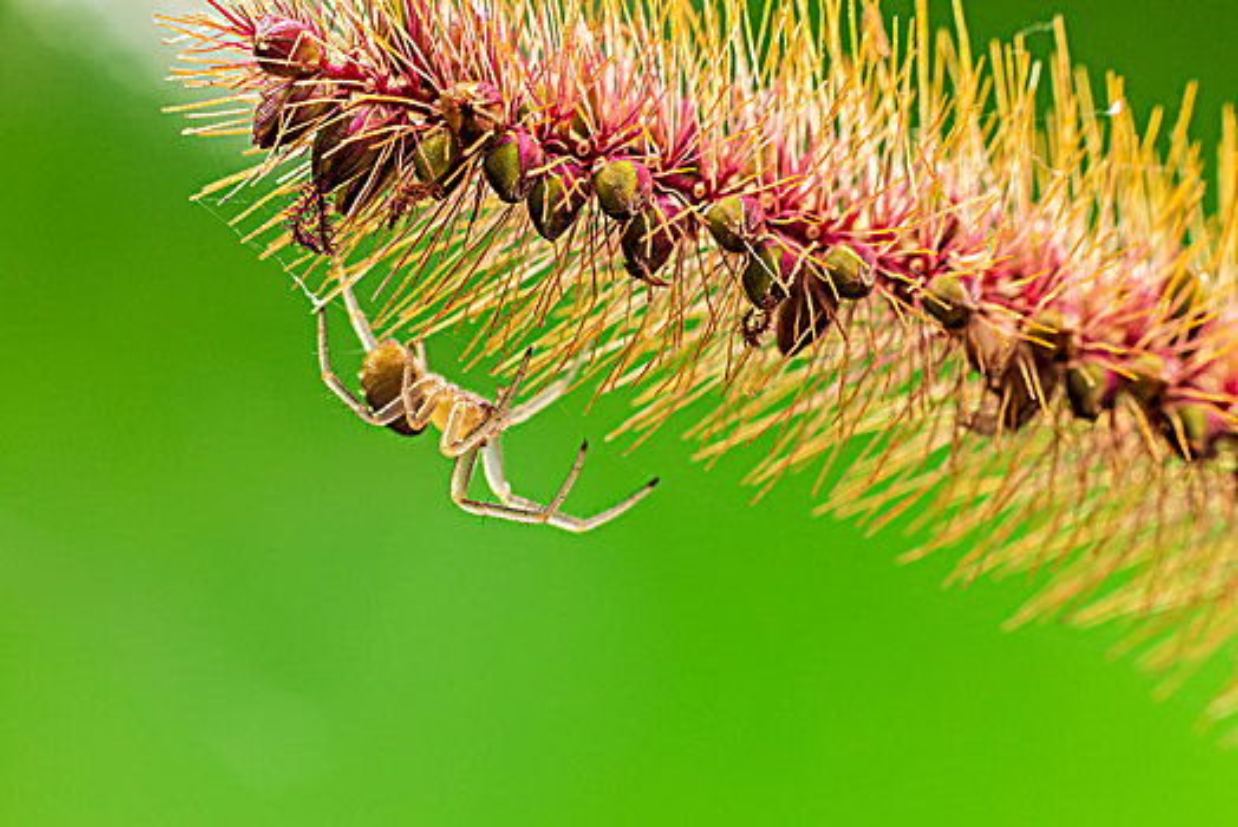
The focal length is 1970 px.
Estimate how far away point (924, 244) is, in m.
0.070
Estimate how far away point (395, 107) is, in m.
0.064
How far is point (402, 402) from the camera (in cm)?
8.1
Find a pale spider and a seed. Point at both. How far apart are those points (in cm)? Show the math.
Pale spider: pixel (457, 421), depth: about 8.5 cm
Seed: pixel (804, 313), depth: about 6.7 cm
Gap across the image: about 1.4 cm
Depth gap = 8.5 - 6.7 = 1.8 cm
Straight-line distance = sqrt(gap across the image^2 + depth gap^2) = sqrt(1.4^2 + 1.8^2) = 2.3 cm
